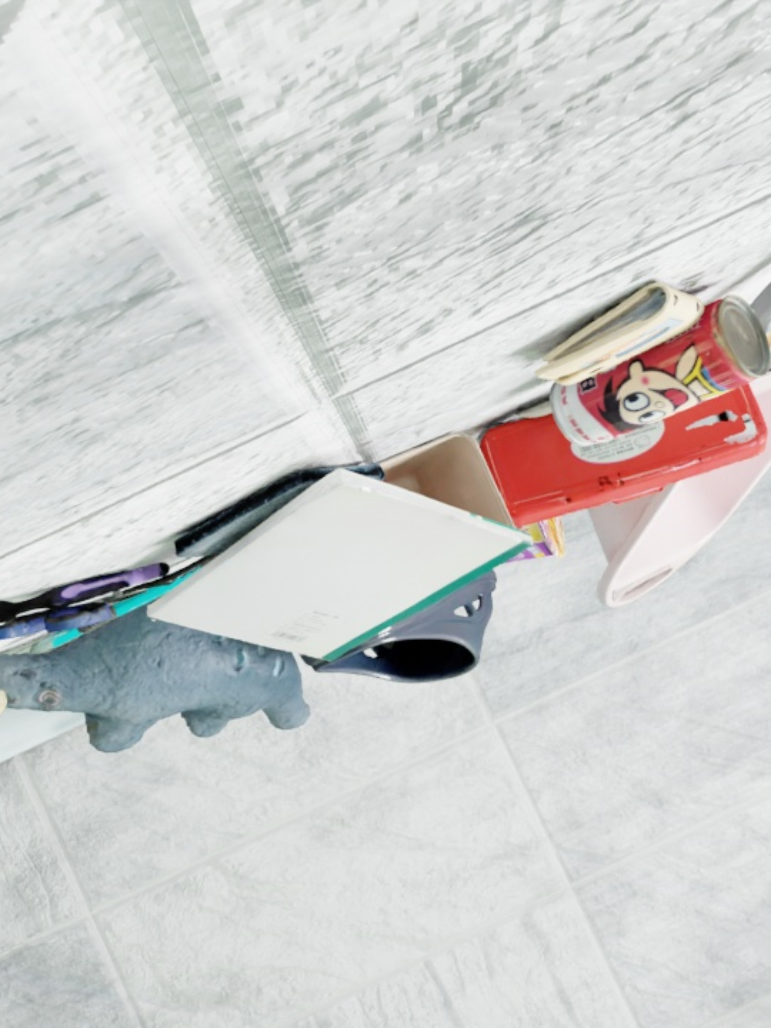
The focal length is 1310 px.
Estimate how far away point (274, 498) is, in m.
0.792
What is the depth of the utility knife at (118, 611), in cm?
94.0
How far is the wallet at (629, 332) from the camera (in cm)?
72.7
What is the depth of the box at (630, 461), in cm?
96.0
